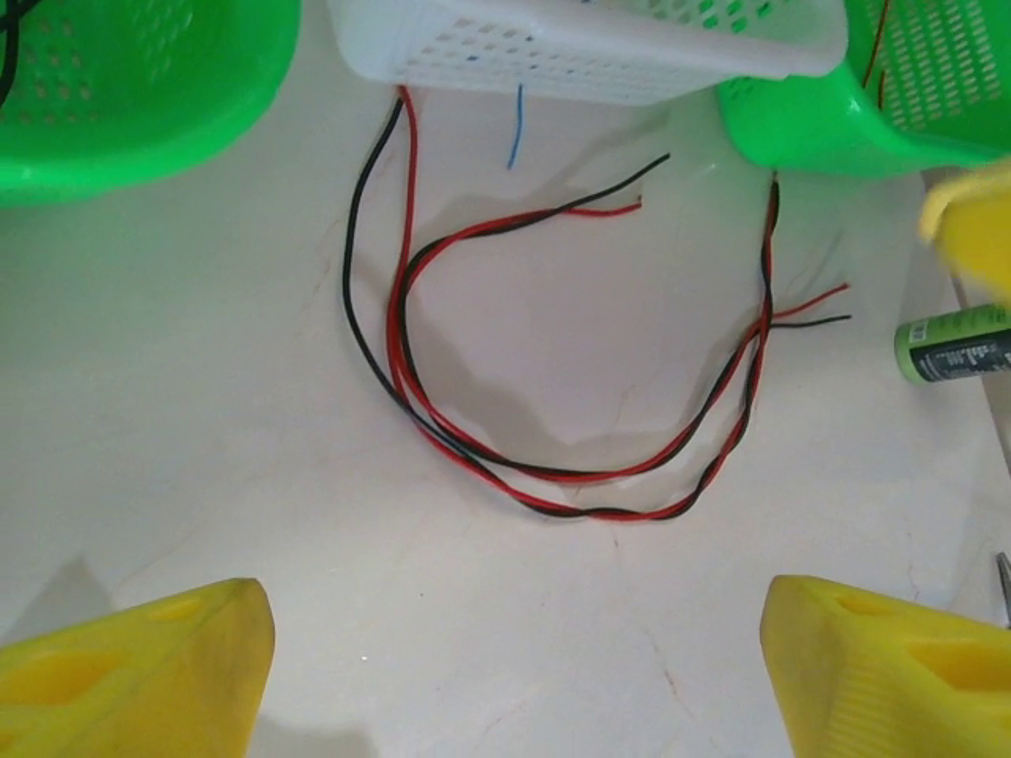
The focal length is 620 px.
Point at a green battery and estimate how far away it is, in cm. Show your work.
Location: (964, 343)
Endpoints: (949, 313), (960, 377)
Size in the image = √((960 - 949)² + (377 - 313)²) = 65 px
Real size ≈ 4.7 cm
Depth = focal length × real size / size in the image = 620 × 4.7 / 65 = 44.8 cm
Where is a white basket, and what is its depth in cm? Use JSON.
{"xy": [605, 51], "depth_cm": 21.9}
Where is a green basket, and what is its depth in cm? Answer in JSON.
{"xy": [942, 114], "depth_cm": 47.8}
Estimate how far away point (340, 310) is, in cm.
25.8
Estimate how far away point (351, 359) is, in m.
0.257
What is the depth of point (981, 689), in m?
0.069
